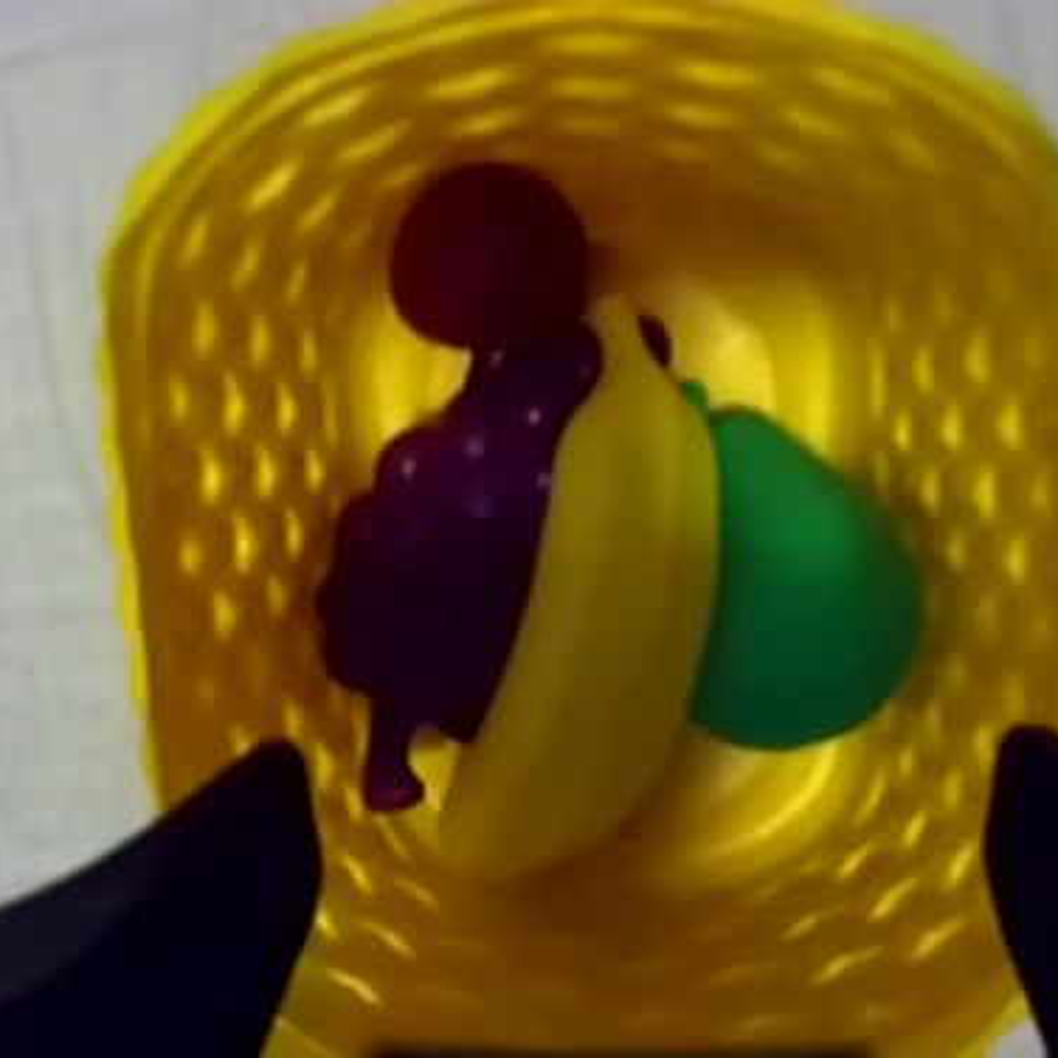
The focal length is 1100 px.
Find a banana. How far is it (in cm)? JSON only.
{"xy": [592, 606], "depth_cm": 21.0}
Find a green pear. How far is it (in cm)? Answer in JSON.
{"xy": [817, 606], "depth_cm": 23.9}
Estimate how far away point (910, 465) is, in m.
0.266
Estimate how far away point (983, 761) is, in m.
0.243
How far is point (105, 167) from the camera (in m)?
0.262
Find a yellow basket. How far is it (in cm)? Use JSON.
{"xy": [170, 423], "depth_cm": 18.8}
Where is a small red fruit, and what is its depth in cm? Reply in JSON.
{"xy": [488, 251], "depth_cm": 23.1}
